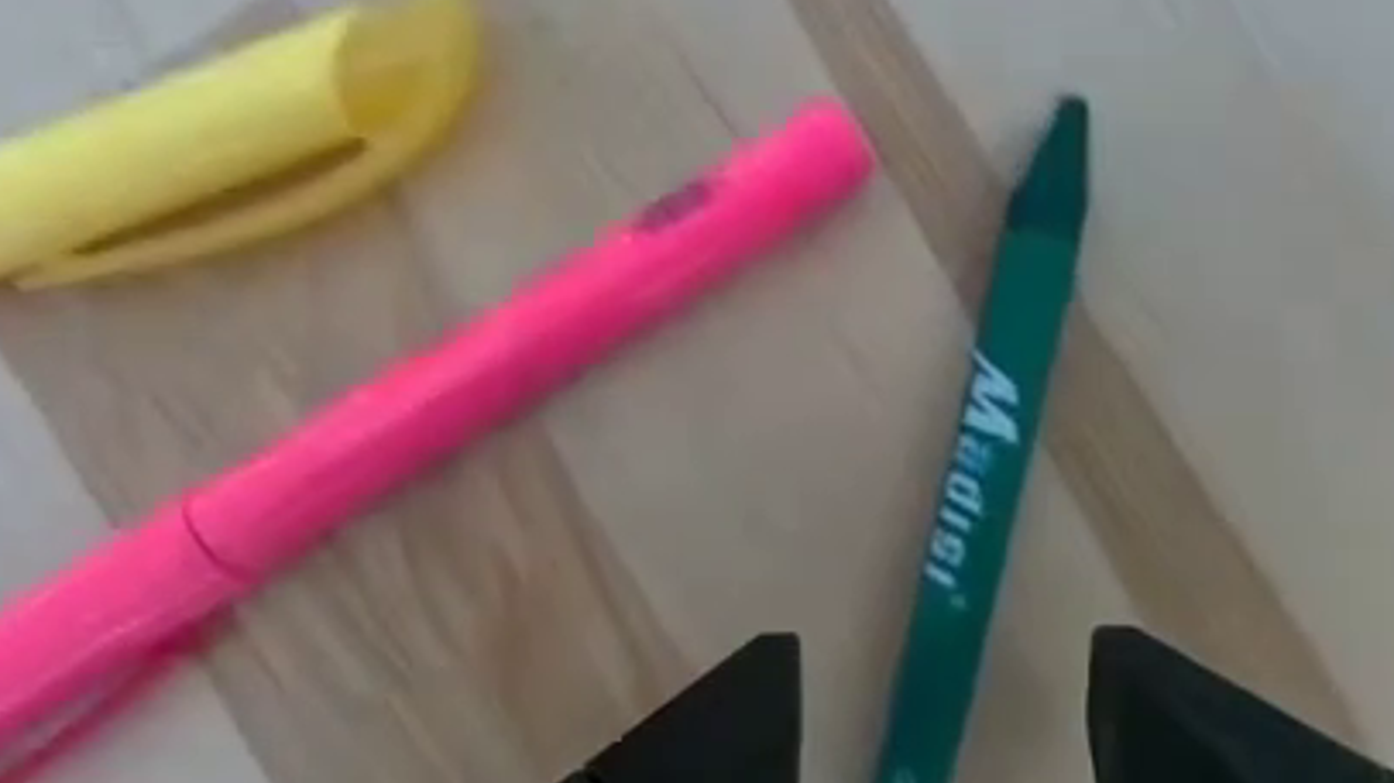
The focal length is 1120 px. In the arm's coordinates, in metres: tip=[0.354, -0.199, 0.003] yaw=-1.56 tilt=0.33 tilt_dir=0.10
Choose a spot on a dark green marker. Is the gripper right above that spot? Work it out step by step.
Dark green marker: at (963, 568)
Going straight down, the gripper lands at: (950, 680)
Offset right in the picture ≈ 0.001 m
Offset up in the picture ≈ 0.012 m
Picture right, in the arm's axes = (cos(yaw), sin(yaw)) = (cos(-1.56), sin(-1.56)) = (0.011, -1.000)
Picture up, in the arm's axes = (-sin(yaw), cos(yaw)) = (1.000, 0.011)
Move = offset right × picture right + offset up × picture up = 0.001 × (0.011, -1.000) + 0.012 × (1.000, 0.011) = (0.012, -0.001) m
Target = tip + move = (0.354, -0.199) + (0.012, -0.001) = (0.366, -0.200) m
Length of the move = √(0.012² + (-0.001)²) = 0.012 m
Lined up (within 0.02 m)? 0.012 < 0.02, so yes
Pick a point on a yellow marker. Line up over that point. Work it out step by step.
Yellow marker: at (156, 156)
Going straight down, the gripper lands at: (950, 680)
Offset right in the picture ≈ -0.076 m
Offset up in the picture ≈ 0.052 m
Picture right, in the arm's axes = (cos(yaw), sin(yaw)) = (cos(-1.56), sin(-1.56)) = (0.011, -1.000)
Picture up, in the arm's axes = (-sin(yaw), cos(yaw)) = (1.000, 0.011)
Move = offset right × picture right + offset up × picture up = -0.076 × (0.011, -1.000) + 0.052 × (1.000, 0.011) = (0.051, 0.077) m
Target = tip + move = (0.354, -0.199) + (0.051, 0.077) = (0.405, -0.122) m
Length of the move = √(0.051² + 0.077²) = 0.092 m
Lined up already (within 0.02 m)? 0.092 ≥ 0.02, so no
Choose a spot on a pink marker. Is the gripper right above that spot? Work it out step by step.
Pink marker: at (293, 482)
Going straight down, the gripper lands at: (950, 680)
Offset right in the picture ≈ -0.066 m
Offset up in the picture ≈ 0.021 m
Picture right, in the arm's axes = (cos(yaw), sin(yaw)) = (cos(-1.56), sin(-1.56)) = (0.011, -1.000)
Picture up, in the arm's axes = (-sin(yaw), cos(yaw)) = (1.000, 0.011)
Move = offset right × picture right + offset up × picture up = -0.066 × (0.011, -1.000) + 0.021 × (1.000, 0.011) = (0.020, 0.066) m
Target = tip + move = (0.354, -0.199) + (0.020, 0.066) = (0.374, -0.133) m
Length of the move = √(0.020² + 0.066²) = 0.069 m
Lined up (within 0.02 m)? 0.069 ≥ 0.02, so no
